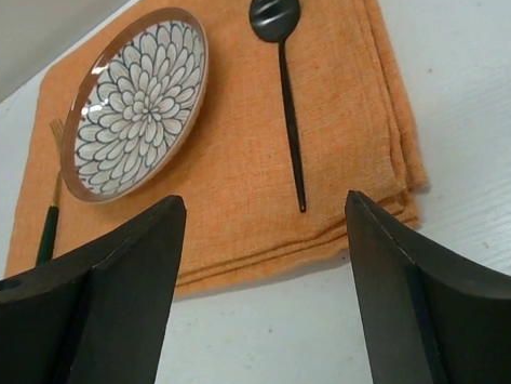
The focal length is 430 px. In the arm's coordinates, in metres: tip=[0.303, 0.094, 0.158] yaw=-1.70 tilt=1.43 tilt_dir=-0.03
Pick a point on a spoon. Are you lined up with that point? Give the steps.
Spoon: pixel (273, 9)
Going straight down, the gripper lands at: (404, 277)
Offset right in the image ~ -0.063 m
Offset up in the image ~ 0.224 m
Image right, in the arm's axes = (cos(yaw), sin(yaw)) = (cos(-1.70), sin(-1.70)) = (-0.129, -0.992)
Image up, in the arm's axes = (-sin(yaw), cos(yaw)) = (0.992, -0.129)
Move = offset right * image right + offset up * image up = -0.063 * (-0.129, -0.992) + 0.224 * (0.992, -0.129) = (0.230, 0.034) m
Target = tip + move = (0.303, 0.094) + (0.230, 0.034) = (0.533, 0.128) m
Length of the move = sqrt(0.230**2 + 0.034**2) = 0.232 m
Lined up (within 0.02 m)? 0.232 >= 0.02, so no
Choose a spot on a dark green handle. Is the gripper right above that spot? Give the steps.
Dark green handle: pixel (45, 248)
Going straight down, the gripper lands at: (404, 277)
Offset right in the image ~ -0.364 m
Offset up in the image ~ 0.075 m
Image right, in the arm's axes = (cos(yaw), sin(yaw)) = (cos(-1.70), sin(-1.70)) = (-0.129, -0.992)
Image up, in the arm's axes = (-sin(yaw), cos(yaw)) = (0.992, -0.129)
Move = offset right * image right + offset up * image up = -0.364 * (-0.129, -0.992) + 0.075 * (0.992, -0.129) = (0.121, 0.351) m
Target = tip + move = (0.303, 0.094) + (0.121, 0.351) = (0.424, 0.445) m
Length of the move = sqrt(0.121**2 + 0.351**2) = 0.371 m
Lined up (within 0.02 m)? 0.371 >= 0.02, so no
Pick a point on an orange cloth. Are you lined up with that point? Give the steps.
Orange cloth: pixel (230, 172)
Going straight down, the gripper lands at: (404, 277)
Offset right in the image ~ -0.116 m
Offset up in the image ~ 0.092 m
Image right, in the arm's axes = (cos(yaw), sin(yaw)) = (cos(-1.70), sin(-1.70)) = (-0.129, -0.992)
Image up, in the arm's axes = (-sin(yaw), cos(yaw)) = (0.992, -0.129)
Move = offset right * image right + offset up * image up = -0.116 * (-0.129, -0.992) + 0.092 * (0.992, -0.129) = (0.106, 0.103) m
Target = tip + move = (0.303, 0.094) + (0.106, 0.103) = (0.409, 0.197) m
Length of the move = sqrt(0.106**2 + 0.103**2) = 0.148 m
Lined up (within 0.02 m)? 0.148 >= 0.02, so no
